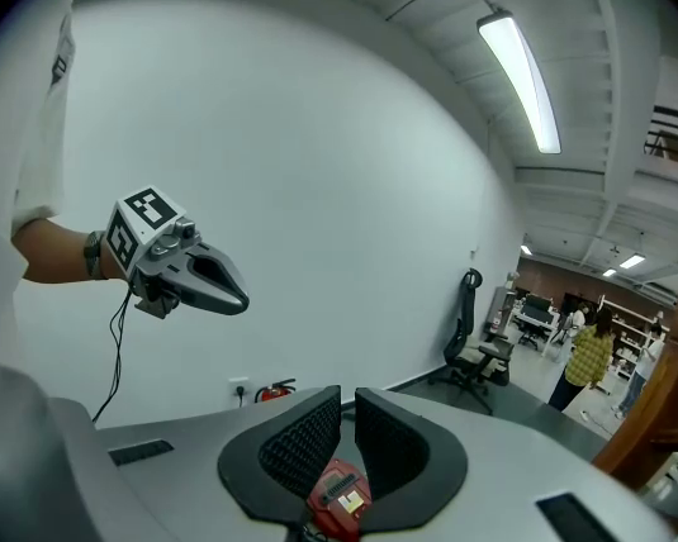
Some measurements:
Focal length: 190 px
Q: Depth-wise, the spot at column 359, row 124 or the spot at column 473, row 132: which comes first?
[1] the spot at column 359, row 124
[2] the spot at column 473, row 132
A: [1] the spot at column 359, row 124
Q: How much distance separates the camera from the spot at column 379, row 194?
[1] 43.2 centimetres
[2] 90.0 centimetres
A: [2] 90.0 centimetres
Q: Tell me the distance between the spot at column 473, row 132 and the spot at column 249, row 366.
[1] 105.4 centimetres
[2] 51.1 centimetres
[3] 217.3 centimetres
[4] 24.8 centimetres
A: [3] 217.3 centimetres
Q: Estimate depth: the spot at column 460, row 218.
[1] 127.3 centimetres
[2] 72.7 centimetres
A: [1] 127.3 centimetres
